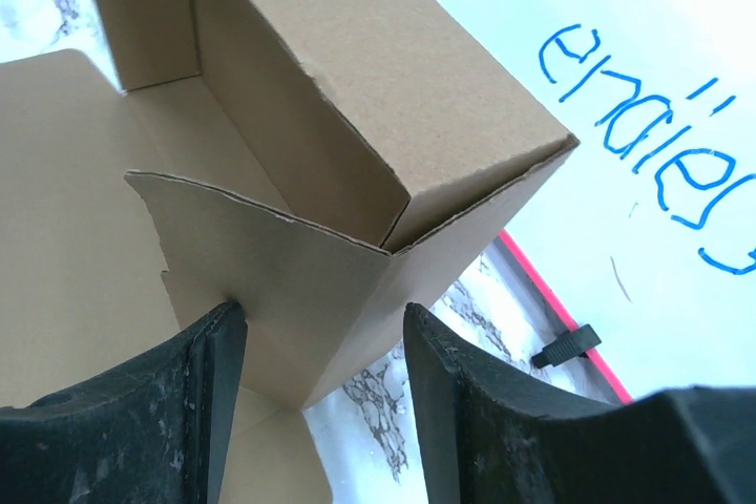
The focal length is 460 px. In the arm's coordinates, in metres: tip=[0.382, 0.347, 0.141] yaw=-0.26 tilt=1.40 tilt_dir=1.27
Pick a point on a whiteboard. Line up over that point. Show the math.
Whiteboard: at (646, 233)
Going straight down, the gripper lands at: (286, 393)
Error right in the picture ≈ 0.194 m
Error up in the picture ≈ 0.081 m
Picture right, in the arm's axes = (cos(yaw), sin(yaw)) = (cos(-0.26), sin(-0.26)) = (0.966, -0.257)
Picture up, in the arm's axes = (-sin(yaw), cos(yaw)) = (0.257, 0.966)
Move = error right × picture right + error up × picture up = 0.194 × (0.966, -0.257) + 0.081 × (0.257, 0.966) = (0.208, 0.028) m
New position = tip + move = (0.382, 0.347) + (0.208, 0.028) = (0.590, 0.375) m
Length of the move = √(0.208² + 0.028²) = 0.210 m
Lined up already (within 0.02 m)? 0.210 ≥ 0.02, so no
